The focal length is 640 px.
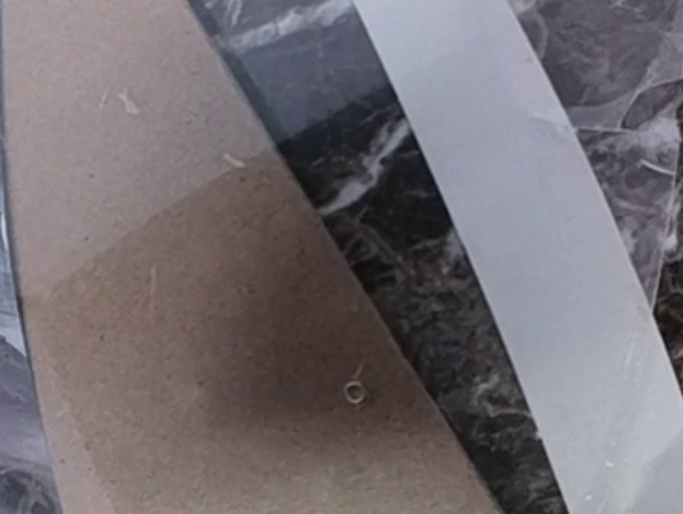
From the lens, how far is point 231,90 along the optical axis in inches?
4.75

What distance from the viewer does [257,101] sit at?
0.393 feet

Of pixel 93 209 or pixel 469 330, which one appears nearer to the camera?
pixel 469 330

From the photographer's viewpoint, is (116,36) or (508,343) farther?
(116,36)

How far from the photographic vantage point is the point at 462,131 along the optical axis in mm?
106

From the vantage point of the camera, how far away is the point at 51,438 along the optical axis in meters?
0.139

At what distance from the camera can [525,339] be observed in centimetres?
10.3

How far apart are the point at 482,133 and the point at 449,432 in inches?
2.04

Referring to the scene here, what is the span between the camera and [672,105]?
0.305 ft

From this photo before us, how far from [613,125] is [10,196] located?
0.441ft

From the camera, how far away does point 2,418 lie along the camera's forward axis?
14.6 centimetres

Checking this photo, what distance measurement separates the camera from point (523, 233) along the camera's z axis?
4.03 inches

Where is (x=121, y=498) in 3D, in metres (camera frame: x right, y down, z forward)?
(-0.050, 0.055, 0.132)

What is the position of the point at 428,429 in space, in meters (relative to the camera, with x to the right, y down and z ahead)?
(0.015, 0.030, 0.108)

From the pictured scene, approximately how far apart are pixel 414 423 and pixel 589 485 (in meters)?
0.033

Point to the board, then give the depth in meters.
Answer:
(213, 360), 0.123 meters

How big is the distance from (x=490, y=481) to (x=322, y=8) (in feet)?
0.302

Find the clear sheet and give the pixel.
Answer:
[602, 43]

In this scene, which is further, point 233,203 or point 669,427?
point 233,203
